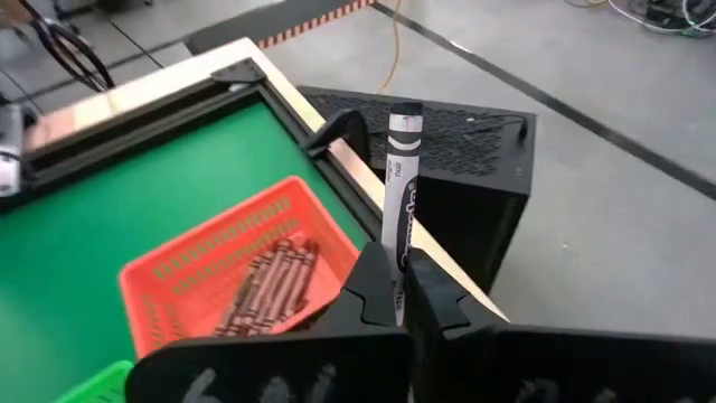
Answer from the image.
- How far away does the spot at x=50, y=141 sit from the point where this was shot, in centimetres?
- 42.0 centimetres
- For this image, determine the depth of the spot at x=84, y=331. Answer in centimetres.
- 29.8 centimetres
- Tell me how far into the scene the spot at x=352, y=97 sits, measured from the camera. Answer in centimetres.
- 81.6 centimetres
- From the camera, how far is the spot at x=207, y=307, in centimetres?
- 29.9 centimetres
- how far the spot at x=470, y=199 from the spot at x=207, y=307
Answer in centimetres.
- 56.5 centimetres
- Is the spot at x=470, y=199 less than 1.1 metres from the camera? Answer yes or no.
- yes
